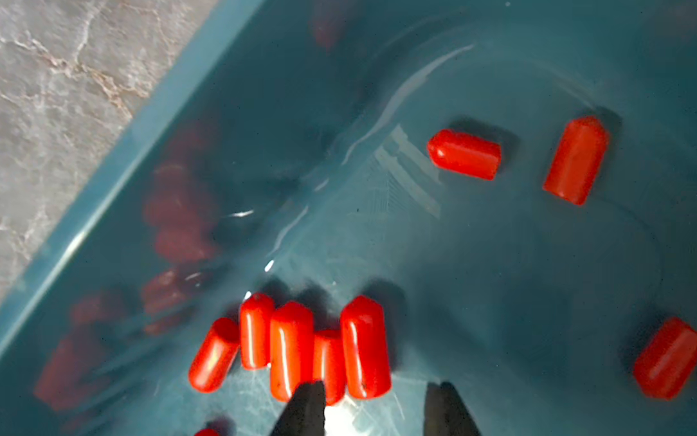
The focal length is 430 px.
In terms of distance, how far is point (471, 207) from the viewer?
115 mm

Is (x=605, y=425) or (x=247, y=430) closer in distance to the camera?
(x=605, y=425)

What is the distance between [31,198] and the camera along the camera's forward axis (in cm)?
15.8

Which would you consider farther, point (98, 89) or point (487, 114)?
point (98, 89)

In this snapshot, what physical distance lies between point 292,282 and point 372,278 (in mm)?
24

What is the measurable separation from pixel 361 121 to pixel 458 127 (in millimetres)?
27

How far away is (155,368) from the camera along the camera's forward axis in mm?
138

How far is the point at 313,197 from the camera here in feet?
0.411

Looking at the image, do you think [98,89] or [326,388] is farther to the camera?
[98,89]

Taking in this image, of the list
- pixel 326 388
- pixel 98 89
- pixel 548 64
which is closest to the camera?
pixel 548 64

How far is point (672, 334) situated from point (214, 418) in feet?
0.420

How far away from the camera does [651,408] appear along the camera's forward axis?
0.109 meters

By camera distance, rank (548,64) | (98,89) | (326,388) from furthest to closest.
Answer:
(98,89)
(326,388)
(548,64)

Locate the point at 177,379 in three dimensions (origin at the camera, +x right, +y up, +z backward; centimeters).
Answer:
(-5.3, -4.6, -14.5)

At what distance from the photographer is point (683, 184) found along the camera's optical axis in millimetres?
101

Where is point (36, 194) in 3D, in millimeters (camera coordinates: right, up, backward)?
(-108, 9, -157)

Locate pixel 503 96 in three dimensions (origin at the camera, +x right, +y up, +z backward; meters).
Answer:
(0.041, 0.030, -0.110)

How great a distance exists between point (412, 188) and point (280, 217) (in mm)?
38

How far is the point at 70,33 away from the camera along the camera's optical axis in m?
0.147

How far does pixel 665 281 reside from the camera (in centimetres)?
10.5

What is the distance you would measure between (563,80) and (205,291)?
11.0cm

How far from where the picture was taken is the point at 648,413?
0.109 metres
